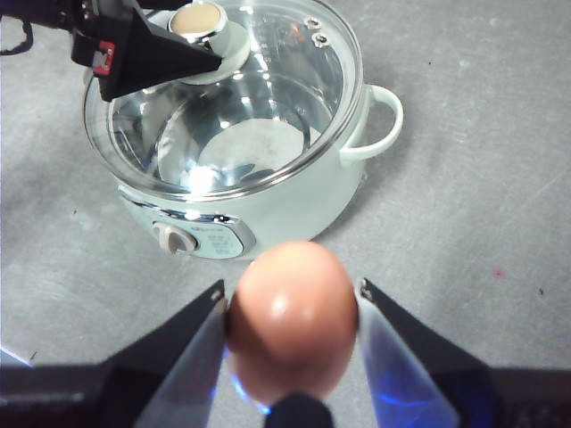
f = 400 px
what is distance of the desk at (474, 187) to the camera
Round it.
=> Approx. 42cm
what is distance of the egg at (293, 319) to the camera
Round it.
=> Approx. 11cm
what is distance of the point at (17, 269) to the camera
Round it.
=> Approx. 44cm
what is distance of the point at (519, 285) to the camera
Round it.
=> Approx. 37cm
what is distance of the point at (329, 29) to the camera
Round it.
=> Approx. 35cm
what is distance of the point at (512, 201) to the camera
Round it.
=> Approx. 40cm
